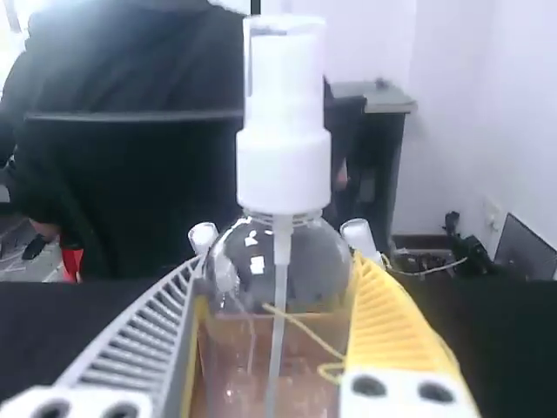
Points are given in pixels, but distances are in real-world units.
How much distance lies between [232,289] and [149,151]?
457mm

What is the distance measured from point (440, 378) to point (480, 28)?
1.592 meters

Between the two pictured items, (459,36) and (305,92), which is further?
(459,36)

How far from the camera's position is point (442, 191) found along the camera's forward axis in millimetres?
1626

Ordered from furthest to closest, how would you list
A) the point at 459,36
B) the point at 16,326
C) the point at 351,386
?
the point at 459,36 > the point at 16,326 > the point at 351,386

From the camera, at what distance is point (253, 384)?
0.109 m

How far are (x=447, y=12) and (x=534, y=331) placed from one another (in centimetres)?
136.0

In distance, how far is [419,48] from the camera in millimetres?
1487

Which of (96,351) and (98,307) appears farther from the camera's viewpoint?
(98,307)

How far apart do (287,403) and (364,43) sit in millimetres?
1643

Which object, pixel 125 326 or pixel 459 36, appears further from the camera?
pixel 459 36

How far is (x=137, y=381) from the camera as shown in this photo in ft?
0.258

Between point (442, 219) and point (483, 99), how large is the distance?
0.513 meters

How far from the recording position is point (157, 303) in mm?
99

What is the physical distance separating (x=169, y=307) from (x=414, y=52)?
5.348ft

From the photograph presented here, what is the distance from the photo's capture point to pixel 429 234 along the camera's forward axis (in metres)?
1.702

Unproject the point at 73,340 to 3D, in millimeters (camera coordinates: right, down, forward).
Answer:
(-183, 129, 374)

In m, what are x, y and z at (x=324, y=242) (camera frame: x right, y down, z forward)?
(0.015, 0.011, 0.105)

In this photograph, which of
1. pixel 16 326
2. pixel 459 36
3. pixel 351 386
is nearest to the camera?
pixel 351 386

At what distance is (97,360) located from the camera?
80 millimetres

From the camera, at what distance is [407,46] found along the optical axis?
5.009 feet

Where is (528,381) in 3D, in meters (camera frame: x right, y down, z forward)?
(0.209, 0.143, 0.316)

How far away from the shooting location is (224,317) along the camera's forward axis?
4.17 inches
